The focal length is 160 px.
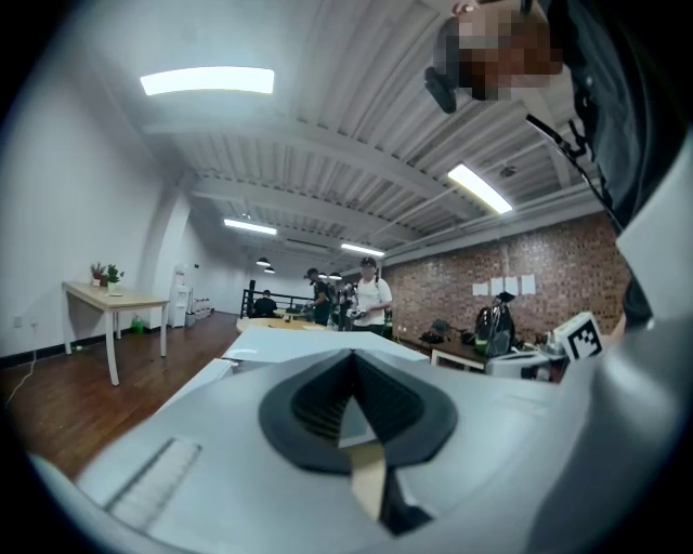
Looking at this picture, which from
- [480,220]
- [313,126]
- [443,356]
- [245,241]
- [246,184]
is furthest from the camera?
[245,241]

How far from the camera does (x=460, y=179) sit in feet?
3.917

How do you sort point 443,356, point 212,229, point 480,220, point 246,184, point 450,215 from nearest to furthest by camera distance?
point 443,356 < point 480,220 < point 246,184 < point 450,215 < point 212,229

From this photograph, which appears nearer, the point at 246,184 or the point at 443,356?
the point at 443,356

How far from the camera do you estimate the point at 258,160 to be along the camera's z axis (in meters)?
1.893

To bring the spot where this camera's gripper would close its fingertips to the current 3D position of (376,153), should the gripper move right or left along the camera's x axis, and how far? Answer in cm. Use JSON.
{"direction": "right", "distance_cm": 35.8}

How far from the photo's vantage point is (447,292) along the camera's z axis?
2.886 meters

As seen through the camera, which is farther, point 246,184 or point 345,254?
point 345,254

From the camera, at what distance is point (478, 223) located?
2.151 m

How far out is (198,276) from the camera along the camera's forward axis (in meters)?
3.039

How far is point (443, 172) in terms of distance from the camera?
1.759 m

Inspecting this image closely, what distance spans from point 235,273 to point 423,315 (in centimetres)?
512.7

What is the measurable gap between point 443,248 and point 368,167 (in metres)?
2.438

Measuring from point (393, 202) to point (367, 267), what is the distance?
5.197 ft

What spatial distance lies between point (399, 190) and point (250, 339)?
8.749 ft

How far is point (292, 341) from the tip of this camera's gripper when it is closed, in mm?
333

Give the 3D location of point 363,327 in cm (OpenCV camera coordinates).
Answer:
(21.5, 63.1, 173.8)

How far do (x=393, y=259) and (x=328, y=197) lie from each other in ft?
8.804

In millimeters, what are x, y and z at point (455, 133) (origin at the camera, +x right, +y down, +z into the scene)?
(1146, -1408, 1186)

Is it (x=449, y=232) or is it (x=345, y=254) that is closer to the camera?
(x=449, y=232)

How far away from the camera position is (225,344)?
224.0 cm

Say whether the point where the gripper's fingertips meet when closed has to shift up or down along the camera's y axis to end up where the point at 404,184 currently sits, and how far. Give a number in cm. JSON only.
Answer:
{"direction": "up", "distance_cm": 109.8}

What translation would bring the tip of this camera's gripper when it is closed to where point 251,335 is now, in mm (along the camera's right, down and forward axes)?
(-239, 112, 253)

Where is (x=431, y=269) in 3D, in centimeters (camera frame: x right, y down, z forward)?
(193.4, -0.6, 335.4)

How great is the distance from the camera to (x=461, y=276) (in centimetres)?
265.7

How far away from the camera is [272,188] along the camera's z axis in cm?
252.8

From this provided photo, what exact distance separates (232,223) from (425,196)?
3.366 m
